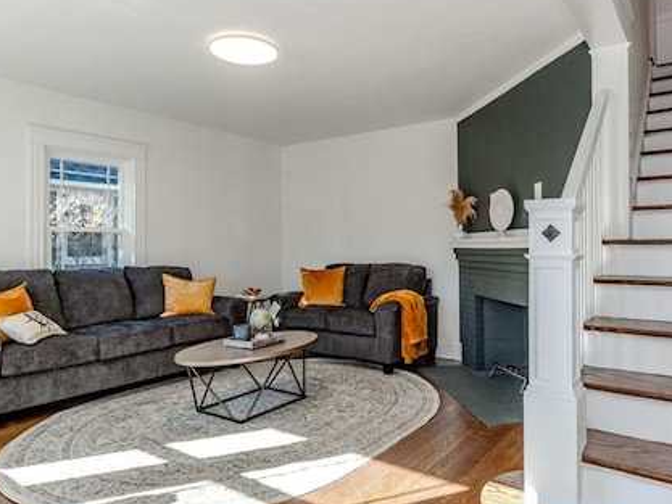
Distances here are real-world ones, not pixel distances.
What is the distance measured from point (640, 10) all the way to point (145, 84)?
3754 millimetres

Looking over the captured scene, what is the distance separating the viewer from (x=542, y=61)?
337 cm

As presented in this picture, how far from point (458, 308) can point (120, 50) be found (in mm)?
3681

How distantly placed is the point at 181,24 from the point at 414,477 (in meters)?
2.86

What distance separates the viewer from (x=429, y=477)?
2.38 m

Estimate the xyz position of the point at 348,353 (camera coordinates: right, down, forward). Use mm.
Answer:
(133, 947, 4546)

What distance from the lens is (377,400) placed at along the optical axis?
3.57 m

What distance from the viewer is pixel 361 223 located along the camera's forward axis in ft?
18.7

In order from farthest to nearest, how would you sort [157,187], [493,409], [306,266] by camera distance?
1. [306,266]
2. [157,187]
3. [493,409]

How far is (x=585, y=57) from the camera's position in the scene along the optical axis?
115 inches

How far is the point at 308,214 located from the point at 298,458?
3.90m

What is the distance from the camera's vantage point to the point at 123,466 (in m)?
2.59

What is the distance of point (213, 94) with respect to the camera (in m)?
4.31

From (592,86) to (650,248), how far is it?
3.33 ft

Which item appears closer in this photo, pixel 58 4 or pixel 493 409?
pixel 58 4

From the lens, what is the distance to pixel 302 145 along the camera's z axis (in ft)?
20.3

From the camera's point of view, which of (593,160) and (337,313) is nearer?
(593,160)

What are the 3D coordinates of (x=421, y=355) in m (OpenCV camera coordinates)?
(0.82, 0.97, 4.55)

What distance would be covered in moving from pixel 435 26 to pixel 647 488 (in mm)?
2606

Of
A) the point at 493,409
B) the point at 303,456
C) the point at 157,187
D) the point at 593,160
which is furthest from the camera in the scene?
the point at 157,187

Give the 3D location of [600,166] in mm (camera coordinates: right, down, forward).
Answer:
(1392, -450, 2443)

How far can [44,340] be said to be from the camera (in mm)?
3413

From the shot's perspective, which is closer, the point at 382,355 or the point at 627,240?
the point at 627,240
